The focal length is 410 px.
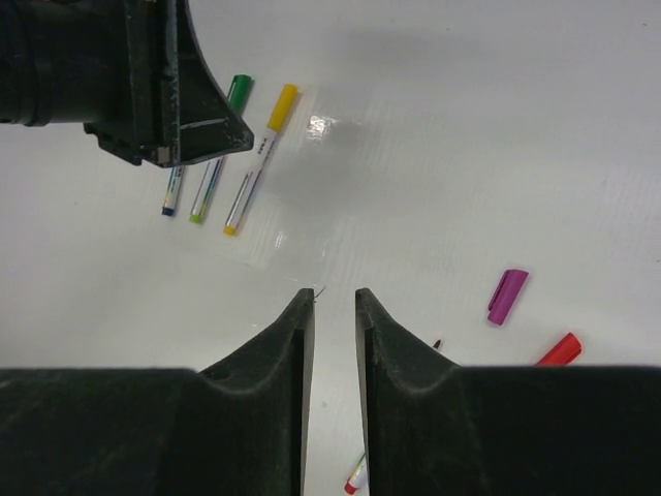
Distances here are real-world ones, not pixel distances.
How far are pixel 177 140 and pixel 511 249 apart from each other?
0.767 feet

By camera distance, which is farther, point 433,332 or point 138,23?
point 433,332

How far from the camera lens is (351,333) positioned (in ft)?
1.06

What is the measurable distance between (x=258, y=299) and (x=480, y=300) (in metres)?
0.18

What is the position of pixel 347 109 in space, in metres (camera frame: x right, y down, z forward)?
(0.009, -0.121, 0.339)

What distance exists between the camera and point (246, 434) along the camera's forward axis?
5.5 centimetres

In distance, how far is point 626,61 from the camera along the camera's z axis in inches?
10.92

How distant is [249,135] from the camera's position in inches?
11.78

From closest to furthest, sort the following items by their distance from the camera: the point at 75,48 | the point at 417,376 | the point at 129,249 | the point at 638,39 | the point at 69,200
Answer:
the point at 417,376, the point at 75,48, the point at 638,39, the point at 129,249, the point at 69,200

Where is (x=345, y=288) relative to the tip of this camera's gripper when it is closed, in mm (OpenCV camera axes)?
(8, 13, 177)

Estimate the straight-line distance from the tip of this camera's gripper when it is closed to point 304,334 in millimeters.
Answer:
39

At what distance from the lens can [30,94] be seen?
0.594 ft

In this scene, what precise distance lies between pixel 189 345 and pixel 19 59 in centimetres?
25.6

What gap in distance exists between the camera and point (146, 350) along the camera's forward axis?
382 millimetres

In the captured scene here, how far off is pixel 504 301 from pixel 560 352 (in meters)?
0.05

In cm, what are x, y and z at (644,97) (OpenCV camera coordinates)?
(20.9, -10.6, 27.2)

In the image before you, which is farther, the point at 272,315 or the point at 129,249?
the point at 129,249

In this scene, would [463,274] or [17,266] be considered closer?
[463,274]

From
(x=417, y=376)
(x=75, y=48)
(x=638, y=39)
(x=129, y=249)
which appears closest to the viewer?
(x=417, y=376)

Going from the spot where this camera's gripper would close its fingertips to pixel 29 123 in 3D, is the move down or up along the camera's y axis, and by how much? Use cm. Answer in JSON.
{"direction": "up", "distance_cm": 7.8}

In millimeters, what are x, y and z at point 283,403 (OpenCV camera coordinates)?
(-11, 31, 83)

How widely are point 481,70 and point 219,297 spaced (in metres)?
0.28

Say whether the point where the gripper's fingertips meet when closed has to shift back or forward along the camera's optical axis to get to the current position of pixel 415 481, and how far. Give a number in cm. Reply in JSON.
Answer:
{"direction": "back", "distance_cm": 8.5}

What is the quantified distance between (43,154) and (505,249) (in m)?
0.49

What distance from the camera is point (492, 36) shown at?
0.31 meters

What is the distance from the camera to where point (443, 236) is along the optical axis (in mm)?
306

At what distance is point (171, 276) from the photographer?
1.245 ft
